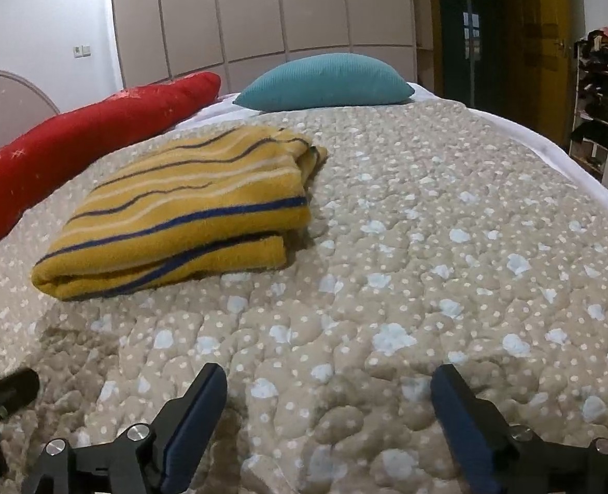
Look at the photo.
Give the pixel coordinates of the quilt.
<464, 262>
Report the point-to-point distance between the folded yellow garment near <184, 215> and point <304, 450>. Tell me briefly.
Just about 14.6cm.
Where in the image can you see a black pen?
I can't see the black pen here.
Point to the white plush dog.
I can't find the white plush dog in this picture.
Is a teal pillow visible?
yes
